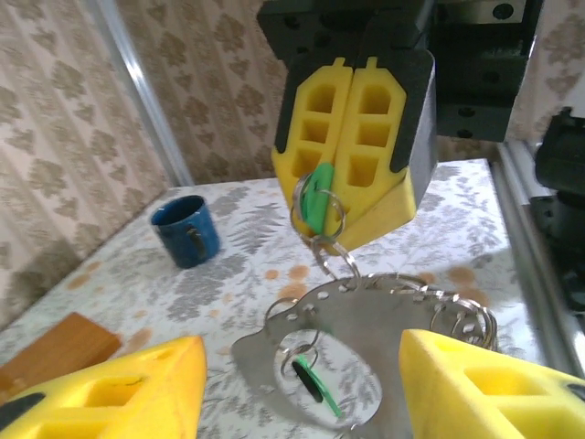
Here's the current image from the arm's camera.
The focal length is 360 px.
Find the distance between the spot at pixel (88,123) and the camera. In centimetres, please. 70.9 cm
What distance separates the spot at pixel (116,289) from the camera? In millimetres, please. 562 mm
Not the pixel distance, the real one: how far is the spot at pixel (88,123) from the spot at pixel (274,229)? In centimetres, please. 44.9 cm
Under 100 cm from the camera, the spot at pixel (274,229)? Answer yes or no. Yes
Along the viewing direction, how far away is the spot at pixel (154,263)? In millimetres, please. 598 mm
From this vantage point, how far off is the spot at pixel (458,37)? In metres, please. 0.131 m
